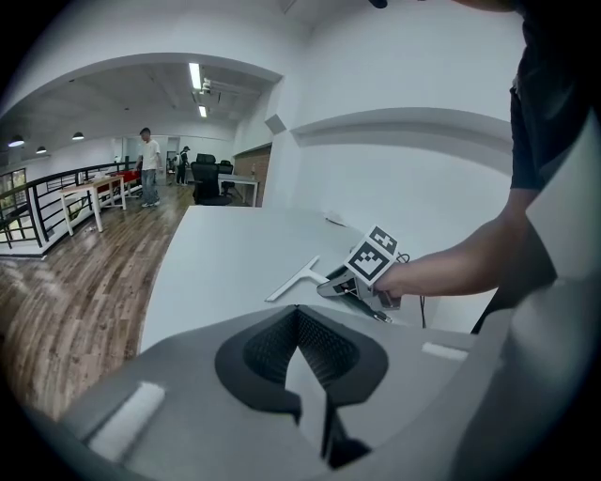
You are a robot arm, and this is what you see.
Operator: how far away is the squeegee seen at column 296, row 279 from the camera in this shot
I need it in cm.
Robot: 34.7 cm
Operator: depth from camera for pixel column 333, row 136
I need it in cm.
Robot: 105.3 cm
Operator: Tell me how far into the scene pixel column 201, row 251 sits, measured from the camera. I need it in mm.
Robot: 380 mm
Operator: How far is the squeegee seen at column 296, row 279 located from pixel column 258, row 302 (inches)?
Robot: 4.4 in
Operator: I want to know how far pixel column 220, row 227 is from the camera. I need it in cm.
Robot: 54.6 cm
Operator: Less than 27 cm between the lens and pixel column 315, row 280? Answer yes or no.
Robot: no
